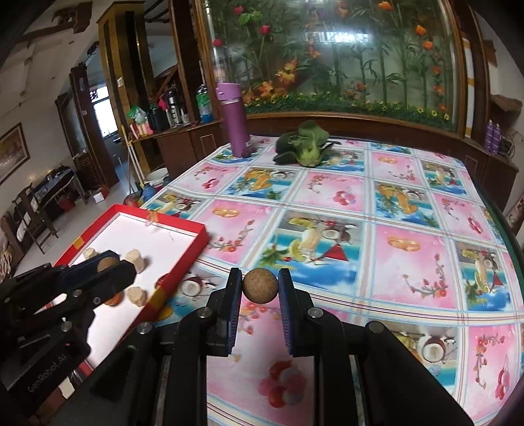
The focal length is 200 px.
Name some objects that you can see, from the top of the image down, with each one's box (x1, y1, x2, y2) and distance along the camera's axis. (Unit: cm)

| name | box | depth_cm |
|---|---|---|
| purple bottle | [216, 83, 254, 158] | 44.8 |
| black thermos | [165, 87, 183, 127] | 149.2 |
| black thermos | [147, 104, 170, 133] | 143.5 |
| green leafy vegetable | [273, 120, 340, 167] | 41.0 |
| white bucket | [145, 168, 168, 186] | 174.8 |
| red and white tray | [55, 204, 209, 374] | 28.6 |

